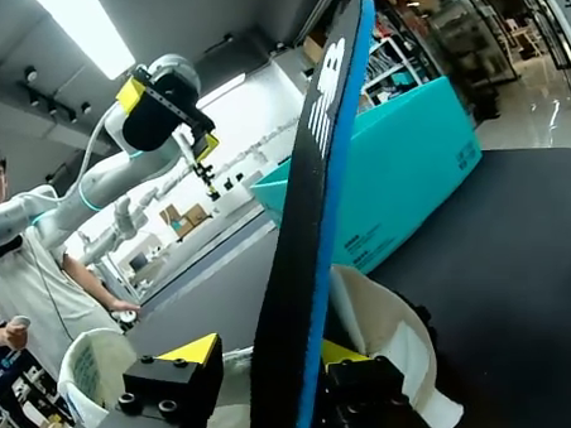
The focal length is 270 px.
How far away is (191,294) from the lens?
26.96 inches

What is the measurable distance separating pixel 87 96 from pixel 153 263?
295.1 cm

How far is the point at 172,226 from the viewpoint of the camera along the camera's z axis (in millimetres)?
4216

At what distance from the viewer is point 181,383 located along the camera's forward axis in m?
0.062

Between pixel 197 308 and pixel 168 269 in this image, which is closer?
pixel 197 308

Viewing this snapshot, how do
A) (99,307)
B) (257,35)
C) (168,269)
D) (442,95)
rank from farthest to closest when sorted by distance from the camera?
(257,35)
(168,269)
(99,307)
(442,95)

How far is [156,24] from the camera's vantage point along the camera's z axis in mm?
2583

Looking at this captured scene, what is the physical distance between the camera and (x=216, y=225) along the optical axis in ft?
6.145

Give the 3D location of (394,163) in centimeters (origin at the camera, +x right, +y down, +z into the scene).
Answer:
(12.7, -6.0, 28.7)

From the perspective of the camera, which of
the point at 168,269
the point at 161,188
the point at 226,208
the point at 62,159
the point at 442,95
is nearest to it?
the point at 442,95

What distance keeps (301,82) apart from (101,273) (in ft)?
15.050

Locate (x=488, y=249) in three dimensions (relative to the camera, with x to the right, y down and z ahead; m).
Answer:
(0.192, 0.027, 0.195)

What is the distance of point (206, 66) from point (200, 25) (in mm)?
1057

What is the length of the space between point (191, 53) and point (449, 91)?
16.041ft

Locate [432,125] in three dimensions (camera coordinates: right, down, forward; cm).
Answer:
(19.5, -12.0, 29.9)

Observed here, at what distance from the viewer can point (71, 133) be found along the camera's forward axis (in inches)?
104.74

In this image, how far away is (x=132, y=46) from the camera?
8.653 feet

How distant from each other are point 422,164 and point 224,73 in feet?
16.489

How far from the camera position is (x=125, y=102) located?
198mm

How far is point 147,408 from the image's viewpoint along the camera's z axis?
0.177 ft

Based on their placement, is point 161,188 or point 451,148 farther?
point 161,188

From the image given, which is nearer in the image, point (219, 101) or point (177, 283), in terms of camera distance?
point (177, 283)

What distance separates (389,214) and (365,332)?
20.8 centimetres
